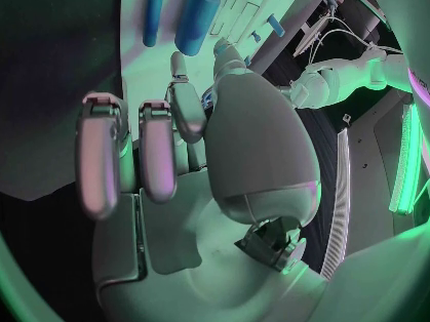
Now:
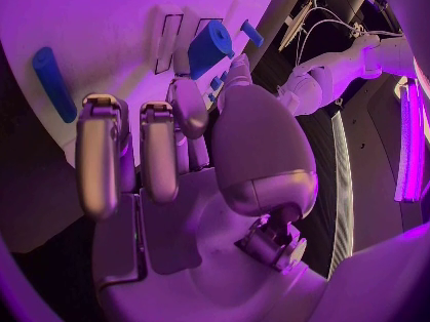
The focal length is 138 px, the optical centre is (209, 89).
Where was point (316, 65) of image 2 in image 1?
[326, 66]
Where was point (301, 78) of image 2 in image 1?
[311, 75]
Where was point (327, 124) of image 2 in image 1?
[333, 139]
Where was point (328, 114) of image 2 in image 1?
[335, 129]
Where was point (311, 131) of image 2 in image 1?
[317, 142]
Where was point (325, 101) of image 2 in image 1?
[332, 99]
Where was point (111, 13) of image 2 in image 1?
out of view
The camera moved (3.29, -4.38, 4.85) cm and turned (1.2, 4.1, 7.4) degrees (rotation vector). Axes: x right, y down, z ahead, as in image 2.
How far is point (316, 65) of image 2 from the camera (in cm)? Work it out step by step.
In image 1: (326, 66)
Lens distortion: too large to triangulate
Depth by eye: about 31.5 cm
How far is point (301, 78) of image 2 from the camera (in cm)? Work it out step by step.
In image 1: (311, 75)
Lens distortion: too large to triangulate
Depth by eye: about 32.4 cm
